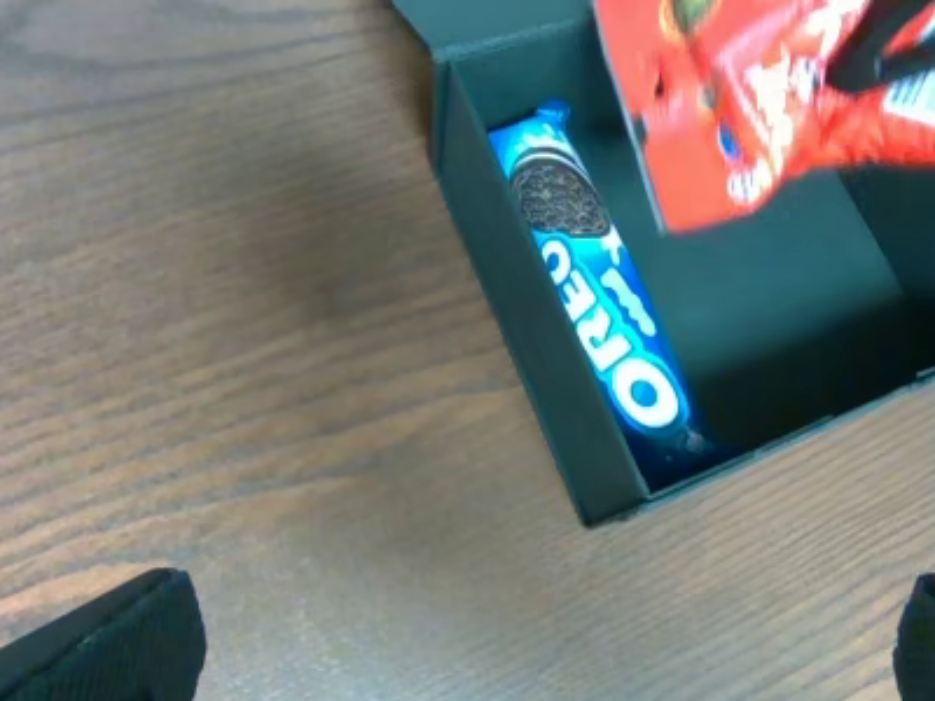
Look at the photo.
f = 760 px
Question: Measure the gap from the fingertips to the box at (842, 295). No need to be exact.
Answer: 13 inches

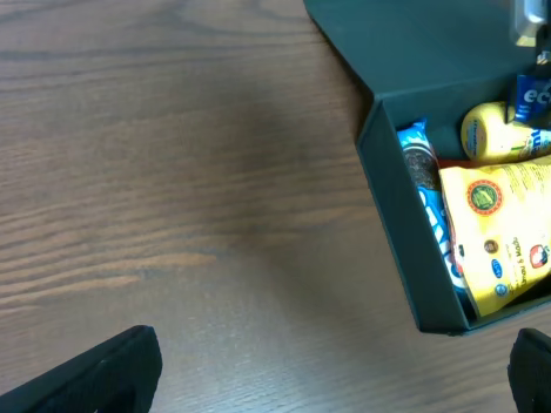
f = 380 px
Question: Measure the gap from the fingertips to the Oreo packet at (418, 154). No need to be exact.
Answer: 10 inches

